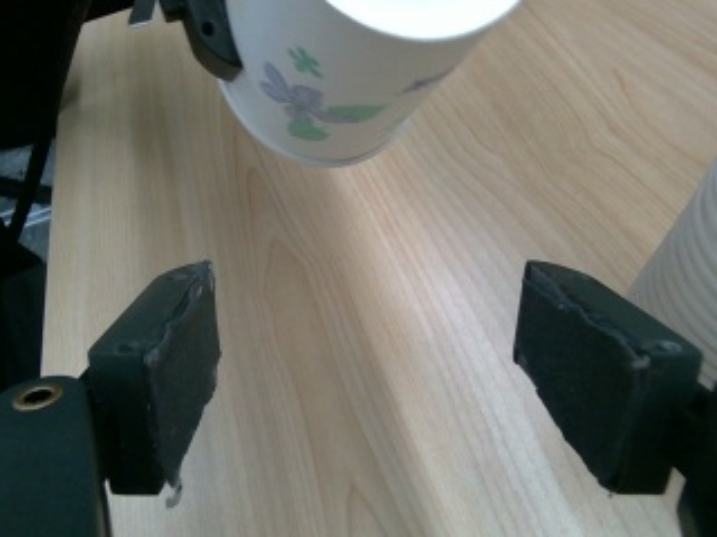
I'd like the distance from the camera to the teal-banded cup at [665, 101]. I can't tell, because I don't see any teal-banded cup.
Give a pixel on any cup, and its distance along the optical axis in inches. [348, 77], 3.8 inches
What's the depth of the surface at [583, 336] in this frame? 3.1 inches
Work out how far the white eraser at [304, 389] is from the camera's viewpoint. I can't tell, because I don't see any white eraser.
